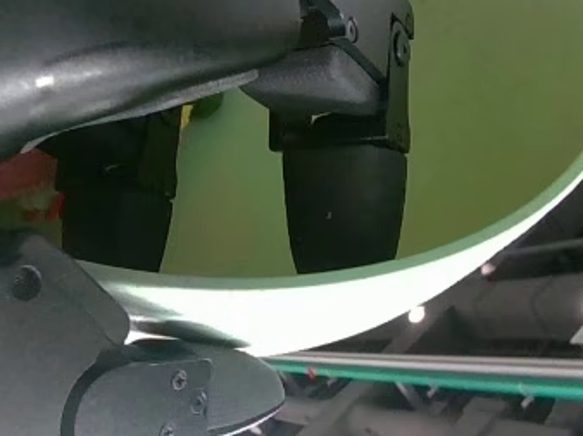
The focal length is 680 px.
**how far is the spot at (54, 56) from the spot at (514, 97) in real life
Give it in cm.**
About 15.2 centimetres.

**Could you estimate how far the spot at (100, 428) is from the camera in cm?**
About 9.4 centimetres.

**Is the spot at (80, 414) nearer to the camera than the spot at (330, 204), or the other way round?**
The spot at (80, 414).

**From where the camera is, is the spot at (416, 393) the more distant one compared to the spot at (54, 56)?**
Yes.

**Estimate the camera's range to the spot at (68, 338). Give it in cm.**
About 9.1 centimetres.

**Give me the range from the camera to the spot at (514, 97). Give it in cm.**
About 18.8 centimetres.

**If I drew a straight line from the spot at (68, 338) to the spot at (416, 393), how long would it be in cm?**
About 546.9 centimetres.

